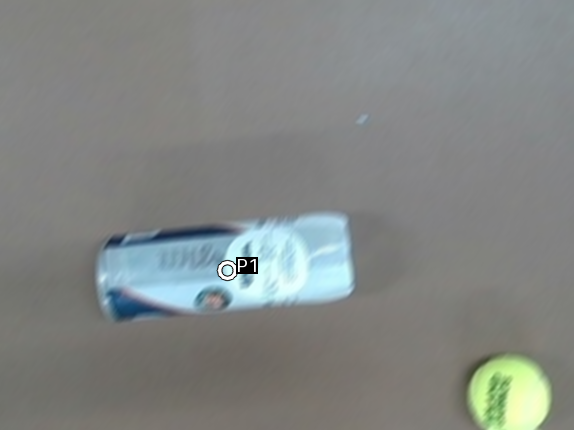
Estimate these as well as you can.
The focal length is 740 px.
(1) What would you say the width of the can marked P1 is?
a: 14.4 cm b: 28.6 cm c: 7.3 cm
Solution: c
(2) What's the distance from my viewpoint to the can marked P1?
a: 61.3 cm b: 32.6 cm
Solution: a
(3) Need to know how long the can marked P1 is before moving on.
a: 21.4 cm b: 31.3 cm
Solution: a
